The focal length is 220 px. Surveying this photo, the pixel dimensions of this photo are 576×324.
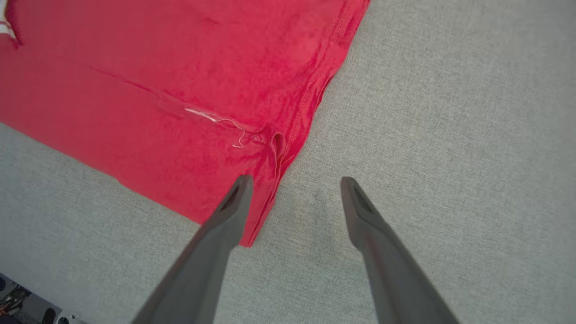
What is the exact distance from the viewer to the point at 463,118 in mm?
185

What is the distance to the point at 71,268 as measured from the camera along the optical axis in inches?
7.62

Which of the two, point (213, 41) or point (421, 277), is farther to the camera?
point (213, 41)

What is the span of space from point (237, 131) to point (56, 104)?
17.0 centimetres

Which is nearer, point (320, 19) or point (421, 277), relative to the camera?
point (421, 277)

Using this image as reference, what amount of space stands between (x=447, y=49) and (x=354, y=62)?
0.286ft

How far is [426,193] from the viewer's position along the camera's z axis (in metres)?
0.18

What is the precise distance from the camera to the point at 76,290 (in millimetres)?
196

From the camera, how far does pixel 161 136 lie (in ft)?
0.60

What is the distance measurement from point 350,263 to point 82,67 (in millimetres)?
289

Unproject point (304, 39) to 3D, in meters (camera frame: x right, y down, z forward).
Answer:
(0.016, -0.103, 0.187)

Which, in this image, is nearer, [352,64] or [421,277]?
[421,277]

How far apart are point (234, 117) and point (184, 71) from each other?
0.06 m

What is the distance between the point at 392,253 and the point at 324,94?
145 mm

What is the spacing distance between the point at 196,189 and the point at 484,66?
27.5 centimetres

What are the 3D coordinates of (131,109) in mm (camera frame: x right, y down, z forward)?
(-132, -44, 186)

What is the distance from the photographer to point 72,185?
0.19 m

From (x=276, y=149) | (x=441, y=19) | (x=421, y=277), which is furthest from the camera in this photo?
(x=441, y=19)

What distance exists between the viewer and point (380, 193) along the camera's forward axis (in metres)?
0.18

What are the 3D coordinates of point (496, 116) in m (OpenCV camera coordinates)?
(0.185, -0.039, 0.186)

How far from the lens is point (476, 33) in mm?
196

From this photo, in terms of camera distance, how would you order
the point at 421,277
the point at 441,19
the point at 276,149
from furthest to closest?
the point at 441,19 > the point at 276,149 > the point at 421,277

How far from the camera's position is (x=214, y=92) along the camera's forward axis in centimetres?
18.5
